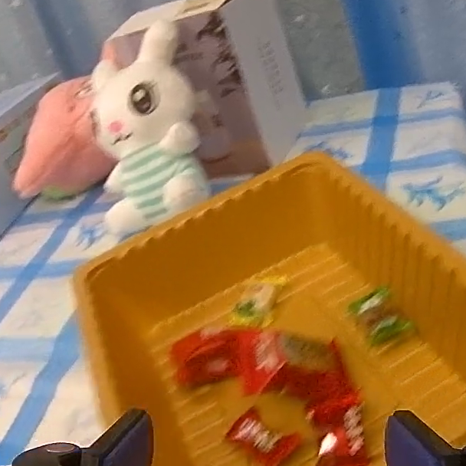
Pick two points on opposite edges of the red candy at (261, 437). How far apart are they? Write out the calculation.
Physical size ≈ 3.6 cm
Edges: (239, 417), (286, 458)
Size in the image = √((286 − 239)² + (458 − 417)²) = 62 px
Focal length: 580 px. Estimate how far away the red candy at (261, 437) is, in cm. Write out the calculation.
Distance from the camera = focal length × physical size / size in the image = 580 × 3.6 / 62 = 33.7 cm
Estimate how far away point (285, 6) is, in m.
0.656
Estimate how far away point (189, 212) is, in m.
0.428
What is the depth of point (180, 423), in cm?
35.7
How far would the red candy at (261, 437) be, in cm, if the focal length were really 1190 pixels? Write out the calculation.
Distance from the camera = focal length × physical size / size in the image = 1190 × 3.6 / 62 = 69.1 cm
